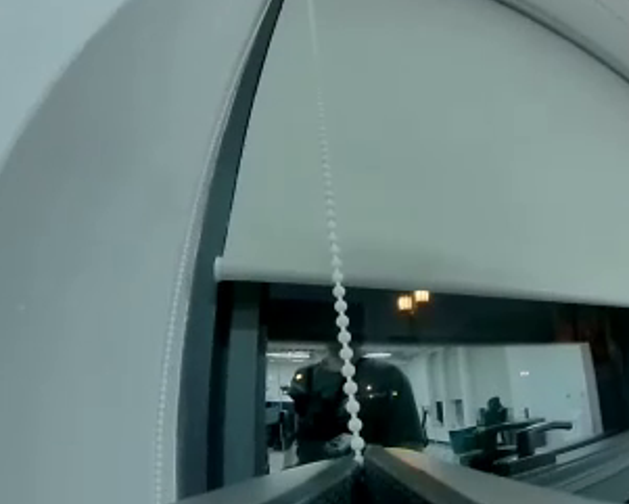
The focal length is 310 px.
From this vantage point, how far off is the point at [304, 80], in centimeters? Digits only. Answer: 40.8
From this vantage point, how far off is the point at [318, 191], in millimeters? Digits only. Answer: 321
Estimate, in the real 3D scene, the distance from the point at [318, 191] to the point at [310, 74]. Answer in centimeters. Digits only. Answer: 20.8
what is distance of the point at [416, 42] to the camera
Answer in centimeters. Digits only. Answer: 53.1
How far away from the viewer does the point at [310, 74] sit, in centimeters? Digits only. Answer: 41.8
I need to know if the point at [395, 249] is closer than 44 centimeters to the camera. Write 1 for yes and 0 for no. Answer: 1
